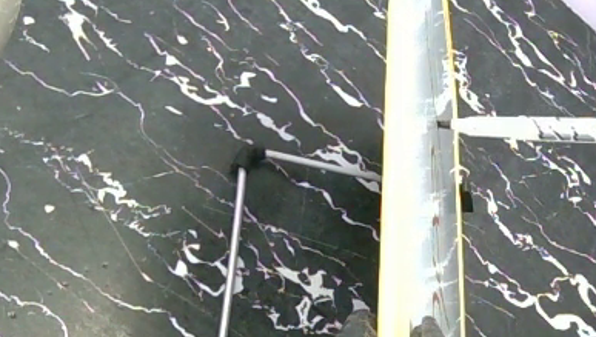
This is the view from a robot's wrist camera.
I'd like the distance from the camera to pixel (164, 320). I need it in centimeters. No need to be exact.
36 centimeters.

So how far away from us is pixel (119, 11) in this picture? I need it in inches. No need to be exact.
18 inches.

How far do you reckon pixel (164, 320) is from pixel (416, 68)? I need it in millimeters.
247 millimeters.

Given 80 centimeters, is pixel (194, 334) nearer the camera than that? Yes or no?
Yes.

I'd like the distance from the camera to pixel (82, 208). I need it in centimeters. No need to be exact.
38 centimeters.

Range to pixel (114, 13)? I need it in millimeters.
460 millimeters.

